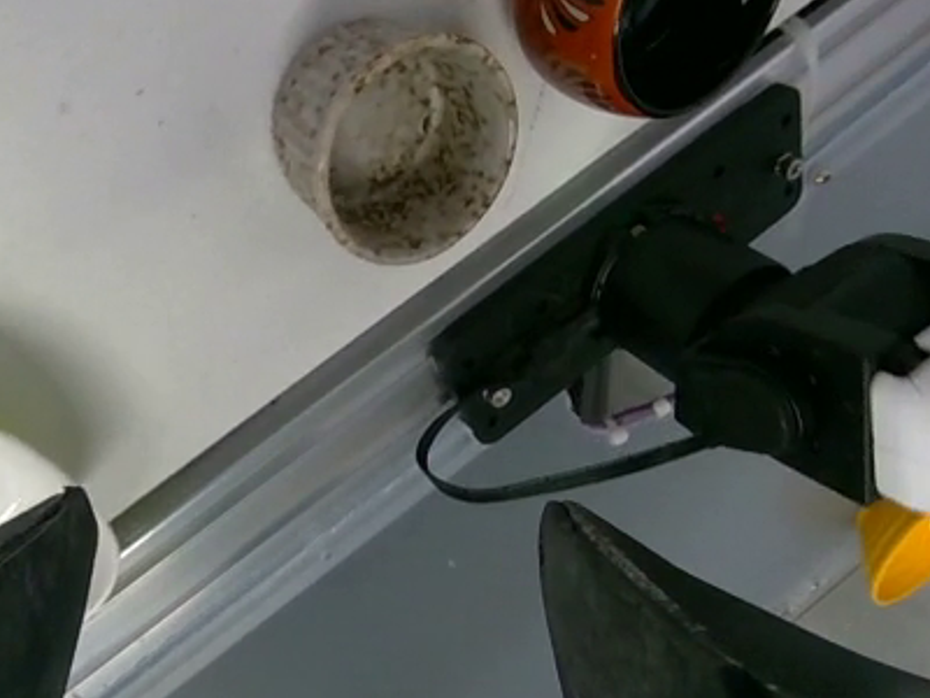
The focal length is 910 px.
To grasp the speckled cup @ <396, 119>, what opening width is needed? Reply in plain English. Answer: The speckled cup @ <396, 119> is approximately 7.8 centimeters in width.
Depth estimate for the speckled cup @ <396, 119>, please. Reply in plain English. Answer: The range from the camera to the speckled cup @ <396, 119> is 30.6 centimeters.
